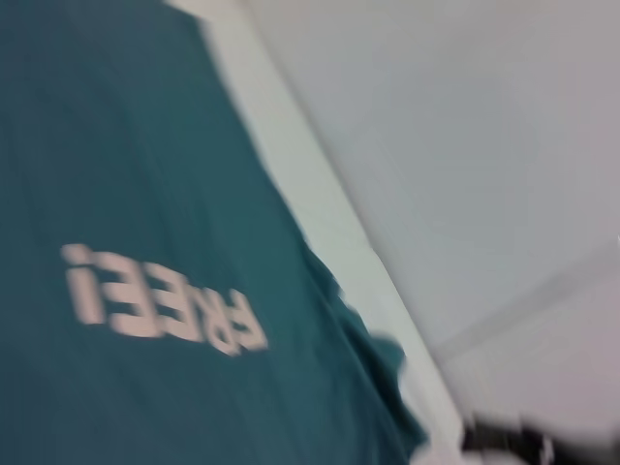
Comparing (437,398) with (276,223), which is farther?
(437,398)

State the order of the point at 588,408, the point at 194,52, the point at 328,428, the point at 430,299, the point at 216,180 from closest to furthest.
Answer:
the point at 328,428 < the point at 216,180 < the point at 194,52 < the point at 588,408 < the point at 430,299

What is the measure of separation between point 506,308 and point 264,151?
1.381 feet

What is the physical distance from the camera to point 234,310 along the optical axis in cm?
44.4

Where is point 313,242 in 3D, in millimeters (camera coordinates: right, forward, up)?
(12, 704, -7)

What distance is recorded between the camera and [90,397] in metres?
0.280

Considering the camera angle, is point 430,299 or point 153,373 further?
point 430,299

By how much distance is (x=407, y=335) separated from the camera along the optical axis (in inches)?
33.29

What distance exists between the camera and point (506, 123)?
89.2 centimetres

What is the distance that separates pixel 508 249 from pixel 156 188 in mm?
594

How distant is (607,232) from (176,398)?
691 mm

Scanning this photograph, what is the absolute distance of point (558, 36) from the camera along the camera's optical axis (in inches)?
34.20

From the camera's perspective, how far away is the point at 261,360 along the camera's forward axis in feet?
1.434

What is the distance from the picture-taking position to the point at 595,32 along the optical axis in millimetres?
845

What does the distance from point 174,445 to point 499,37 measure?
2.675 feet

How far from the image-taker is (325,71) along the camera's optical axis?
1059 mm

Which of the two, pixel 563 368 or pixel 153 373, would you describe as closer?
pixel 153 373

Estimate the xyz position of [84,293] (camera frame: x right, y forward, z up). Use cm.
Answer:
(-11.6, 31.6, -3.0)

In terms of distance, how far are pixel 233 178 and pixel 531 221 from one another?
1.587ft

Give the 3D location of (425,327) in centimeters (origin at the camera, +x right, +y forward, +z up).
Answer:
(18.8, 90.9, -14.1)

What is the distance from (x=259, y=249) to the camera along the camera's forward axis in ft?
1.789

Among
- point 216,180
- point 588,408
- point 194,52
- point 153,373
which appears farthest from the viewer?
point 588,408
